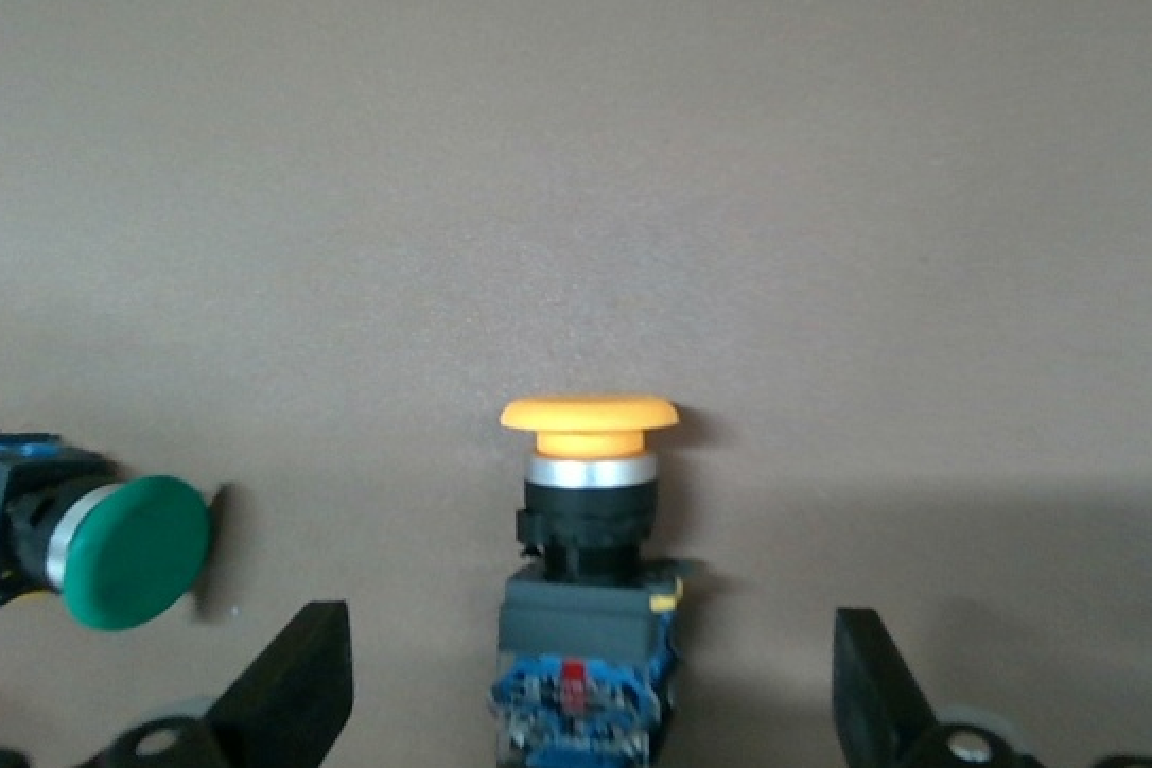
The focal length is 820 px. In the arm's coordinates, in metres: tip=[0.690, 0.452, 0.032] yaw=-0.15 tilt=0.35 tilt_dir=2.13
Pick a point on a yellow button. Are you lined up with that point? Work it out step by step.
Yellow button: pixel (586, 554)
Going straight down, the gripper lands at: (603, 622)
Gap right in the image ~ -0.004 m
Gap up in the image ~ 0.014 m
Image right, in the arm's axes = (cos(yaw), sin(yaw)) = (cos(-0.15), sin(-0.15)) = (0.989, -0.149)
Image up, in the arm's axes = (-sin(yaw), cos(yaw)) = (0.149, 0.989)
Move = gap right * image right + gap up * image up = -0.004 * (0.989, -0.149) + 0.014 * (0.149, 0.989) = (-0.002, 0.014) m
Goal = tip + move = (0.690, 0.452) + (-0.002, 0.014) = (0.688, 0.466) m
Distance to move = sqrt((-0.002)**2 + 0.014**2) = 0.014 m
Lined up (within 0.02 m)? 0.014 < 0.02, so yes
